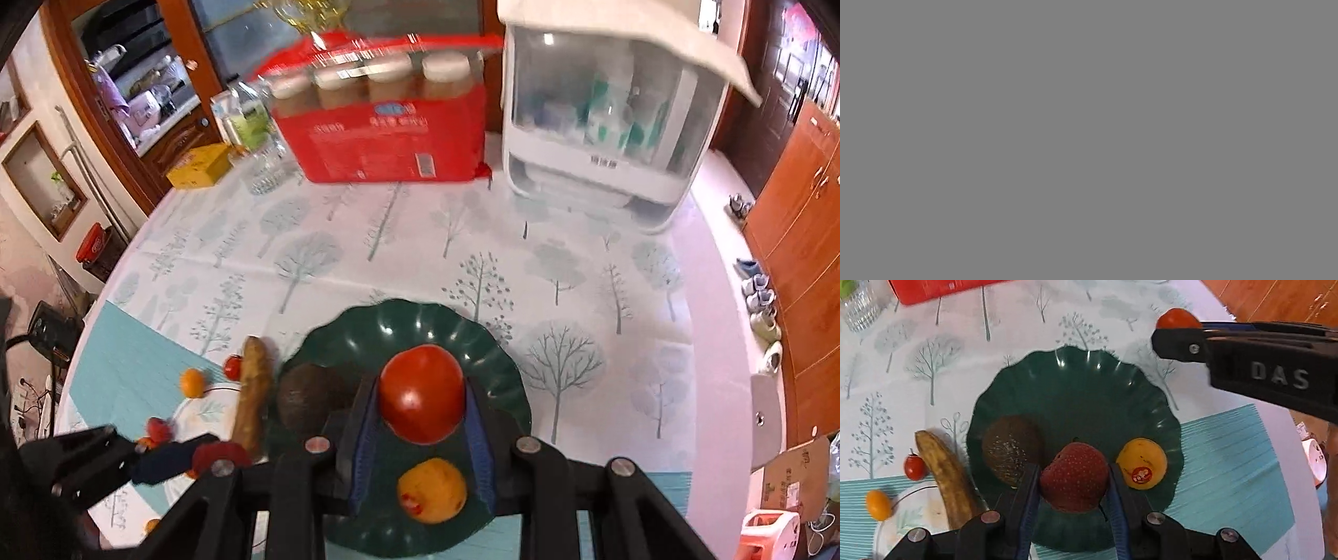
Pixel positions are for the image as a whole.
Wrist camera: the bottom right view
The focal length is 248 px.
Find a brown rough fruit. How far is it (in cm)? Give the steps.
Location: (1010, 448)
Edges: (989, 468), (1036, 425)
Apparent size = √((1036 - 989)² + (468 - 425)²) = 64 px
True size ≈ 6.0 cm
Depth = focal length × true size / apparent size = 248 × 6.0 / 64 = 23.2 cm
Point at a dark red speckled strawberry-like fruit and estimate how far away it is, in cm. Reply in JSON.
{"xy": [1073, 475], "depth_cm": 10.0}
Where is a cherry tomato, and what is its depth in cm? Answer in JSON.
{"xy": [914, 466], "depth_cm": 22.7}
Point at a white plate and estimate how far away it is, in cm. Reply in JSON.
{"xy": [910, 515], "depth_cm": 22.0}
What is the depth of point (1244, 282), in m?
1.354
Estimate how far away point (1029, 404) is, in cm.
29.0
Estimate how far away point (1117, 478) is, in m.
0.104
